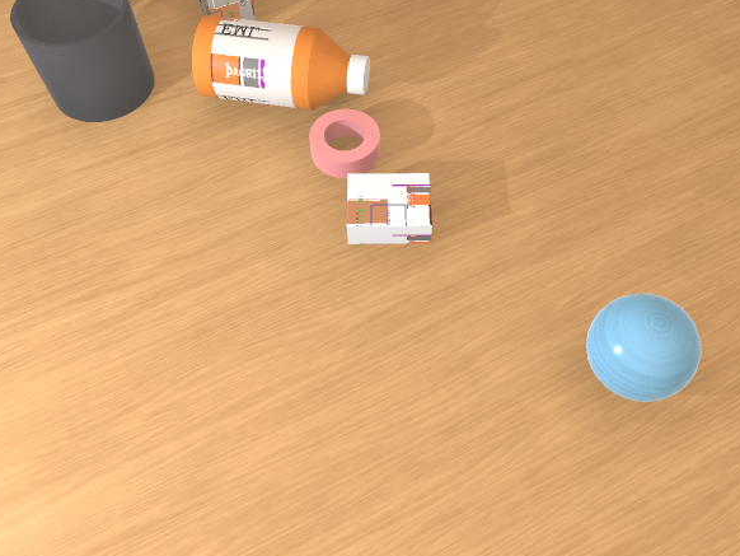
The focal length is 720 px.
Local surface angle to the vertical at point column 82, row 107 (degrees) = 1
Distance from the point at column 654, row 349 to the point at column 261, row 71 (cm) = 34.6
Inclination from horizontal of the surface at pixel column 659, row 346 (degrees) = 25
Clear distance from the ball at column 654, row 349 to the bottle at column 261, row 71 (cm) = 25.2
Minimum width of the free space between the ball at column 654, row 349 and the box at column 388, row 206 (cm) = 12.7
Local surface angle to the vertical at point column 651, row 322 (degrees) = 82
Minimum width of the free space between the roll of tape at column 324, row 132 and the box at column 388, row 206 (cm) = 1.5
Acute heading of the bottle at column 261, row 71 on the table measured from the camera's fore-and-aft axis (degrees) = 78
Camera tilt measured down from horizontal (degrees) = 59
